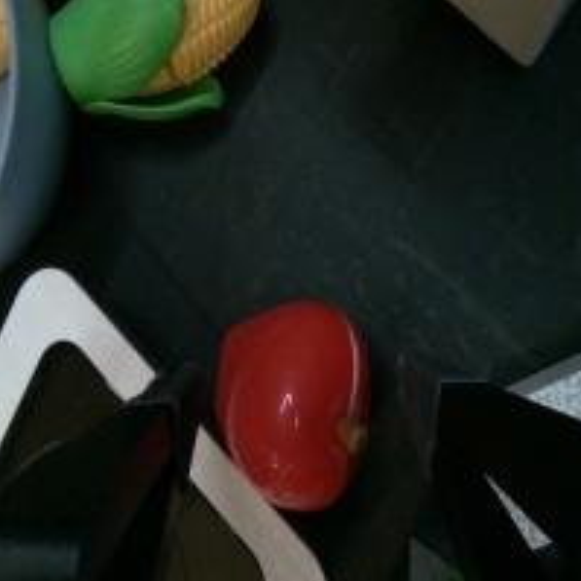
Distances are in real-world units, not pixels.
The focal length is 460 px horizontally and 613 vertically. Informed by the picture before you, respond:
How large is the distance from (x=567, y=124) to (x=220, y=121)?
4.77 inches

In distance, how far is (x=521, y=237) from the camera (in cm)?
15.6

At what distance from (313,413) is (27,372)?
0.357 ft

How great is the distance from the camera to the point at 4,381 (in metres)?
0.165

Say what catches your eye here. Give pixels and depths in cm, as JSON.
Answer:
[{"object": "red apple", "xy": [299, 401], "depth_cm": 12.9}]

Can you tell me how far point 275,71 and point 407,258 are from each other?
0.071 m

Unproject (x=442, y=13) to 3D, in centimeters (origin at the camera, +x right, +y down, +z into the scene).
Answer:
(5.3, -7.2, 16.4)

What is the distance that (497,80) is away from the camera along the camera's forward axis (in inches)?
6.27

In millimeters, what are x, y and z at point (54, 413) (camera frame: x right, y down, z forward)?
(-88, 34, 165)

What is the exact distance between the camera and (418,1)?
16.5cm

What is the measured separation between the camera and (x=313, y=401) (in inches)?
5.10

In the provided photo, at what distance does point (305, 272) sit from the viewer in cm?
17.0

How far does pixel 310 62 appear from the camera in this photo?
0.172m

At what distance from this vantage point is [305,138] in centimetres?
17.1

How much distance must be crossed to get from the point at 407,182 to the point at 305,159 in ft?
0.122
